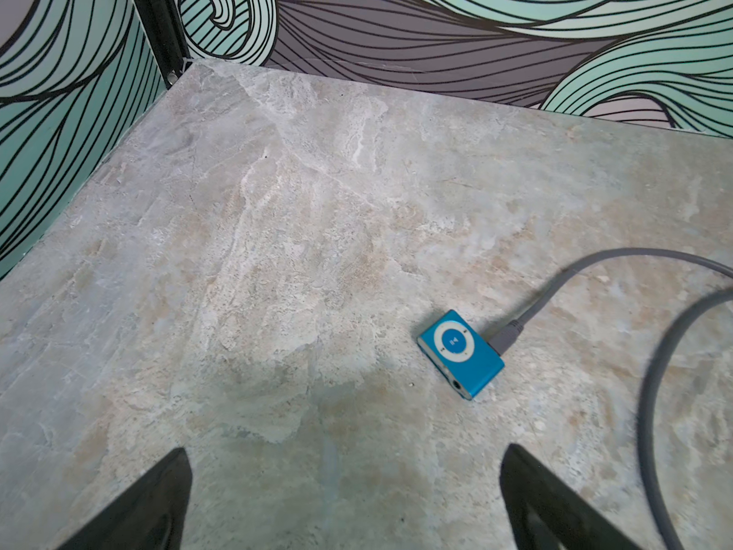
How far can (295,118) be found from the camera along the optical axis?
309 millimetres

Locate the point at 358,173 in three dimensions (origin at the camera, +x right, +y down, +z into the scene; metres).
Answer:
(-0.008, -0.083, 0.273)

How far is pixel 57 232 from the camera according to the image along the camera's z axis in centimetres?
21.0

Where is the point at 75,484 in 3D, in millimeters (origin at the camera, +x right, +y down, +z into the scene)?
(-135, 91, 131)

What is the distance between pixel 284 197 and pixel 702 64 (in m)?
0.458

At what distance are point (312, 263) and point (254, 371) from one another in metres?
0.078

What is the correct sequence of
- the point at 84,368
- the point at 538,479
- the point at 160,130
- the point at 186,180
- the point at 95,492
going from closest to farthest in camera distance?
the point at 538,479
the point at 95,492
the point at 84,368
the point at 186,180
the point at 160,130

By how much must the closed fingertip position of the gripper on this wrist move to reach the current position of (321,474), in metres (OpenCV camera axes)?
(-0.015, 0.037, 0.050)

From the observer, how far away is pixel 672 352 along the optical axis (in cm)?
20.7

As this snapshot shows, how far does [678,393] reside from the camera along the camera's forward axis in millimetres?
192

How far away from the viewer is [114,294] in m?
0.186

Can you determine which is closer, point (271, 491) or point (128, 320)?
point (271, 491)

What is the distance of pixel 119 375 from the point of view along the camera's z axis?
0.160 metres

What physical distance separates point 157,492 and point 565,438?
0.614 feet

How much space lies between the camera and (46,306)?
0.178 m

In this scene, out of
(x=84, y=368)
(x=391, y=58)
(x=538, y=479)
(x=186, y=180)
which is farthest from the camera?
(x=391, y=58)

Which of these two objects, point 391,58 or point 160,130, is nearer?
point 160,130

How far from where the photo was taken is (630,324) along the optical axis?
0.708 feet

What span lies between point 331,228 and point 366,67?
23.8 cm

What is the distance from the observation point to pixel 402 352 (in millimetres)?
186

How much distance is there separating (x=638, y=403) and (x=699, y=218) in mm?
196

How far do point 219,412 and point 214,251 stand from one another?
0.105 metres

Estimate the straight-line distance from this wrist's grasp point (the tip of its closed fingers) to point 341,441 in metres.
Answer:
0.065

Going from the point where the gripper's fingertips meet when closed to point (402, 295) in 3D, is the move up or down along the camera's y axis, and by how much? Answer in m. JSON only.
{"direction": "up", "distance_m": 0.039}

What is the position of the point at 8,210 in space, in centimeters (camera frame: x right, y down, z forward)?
(-26.5, -4.5, 21.0)

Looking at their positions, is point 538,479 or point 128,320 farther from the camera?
point 128,320

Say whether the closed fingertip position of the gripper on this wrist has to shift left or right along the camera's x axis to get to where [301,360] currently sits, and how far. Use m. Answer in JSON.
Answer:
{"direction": "left", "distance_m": 0.031}
